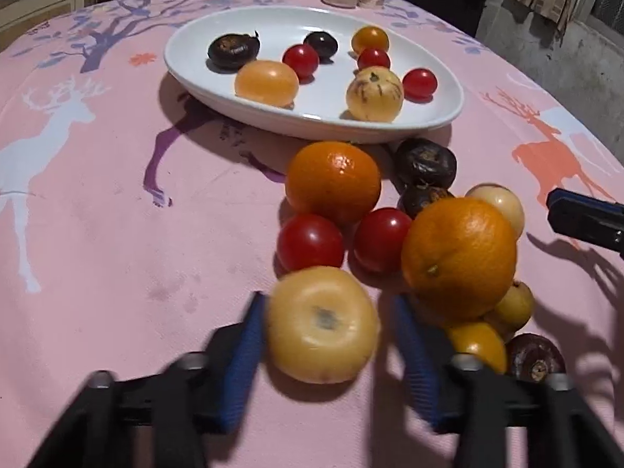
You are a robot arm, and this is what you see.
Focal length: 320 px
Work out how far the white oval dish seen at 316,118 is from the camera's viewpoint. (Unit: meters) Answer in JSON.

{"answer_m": 0.163}

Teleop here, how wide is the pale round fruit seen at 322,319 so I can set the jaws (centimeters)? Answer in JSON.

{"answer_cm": 3.9}

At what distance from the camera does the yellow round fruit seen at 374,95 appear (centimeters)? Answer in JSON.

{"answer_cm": 19.5}

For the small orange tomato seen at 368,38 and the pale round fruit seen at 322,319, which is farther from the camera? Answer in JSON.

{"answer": "small orange tomato"}

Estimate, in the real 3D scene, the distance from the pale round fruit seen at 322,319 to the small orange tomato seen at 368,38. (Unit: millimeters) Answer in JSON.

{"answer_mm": 288}

